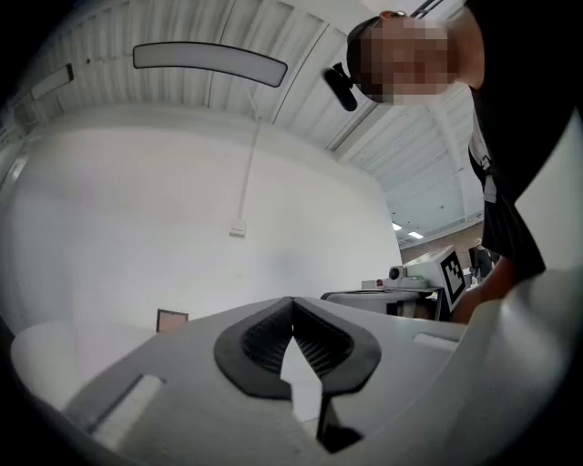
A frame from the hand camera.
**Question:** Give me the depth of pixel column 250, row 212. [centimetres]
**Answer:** About 87.8 centimetres.

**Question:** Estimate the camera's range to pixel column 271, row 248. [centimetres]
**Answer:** Maybe 85.8 centimetres.

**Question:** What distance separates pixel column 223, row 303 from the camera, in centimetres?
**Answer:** Around 62.4 centimetres.

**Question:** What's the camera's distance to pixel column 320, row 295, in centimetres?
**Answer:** Somewhere near 88.7 centimetres.

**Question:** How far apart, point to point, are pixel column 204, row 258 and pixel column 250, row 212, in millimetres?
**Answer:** Just about 400 millimetres.

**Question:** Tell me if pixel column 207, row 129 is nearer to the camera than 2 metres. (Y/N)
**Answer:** Y

